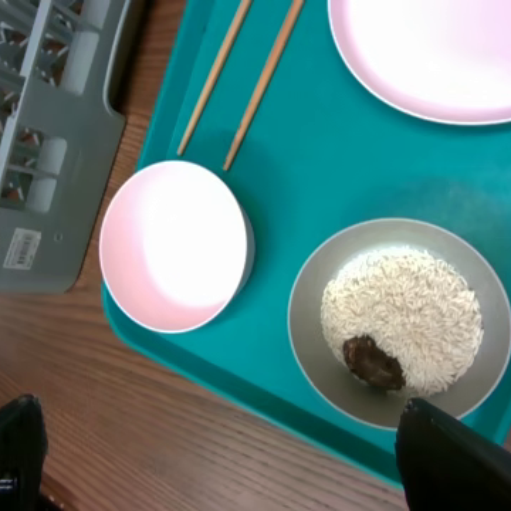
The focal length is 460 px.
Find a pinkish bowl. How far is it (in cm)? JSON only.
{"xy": [176, 240], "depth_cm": 36.0}
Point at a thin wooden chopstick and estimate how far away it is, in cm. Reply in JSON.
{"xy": [287, 27], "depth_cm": 33.4}
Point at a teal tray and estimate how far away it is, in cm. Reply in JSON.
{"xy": [344, 163], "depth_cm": 31.7}
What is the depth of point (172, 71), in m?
0.364
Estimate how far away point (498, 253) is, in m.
0.277
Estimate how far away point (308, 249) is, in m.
0.326
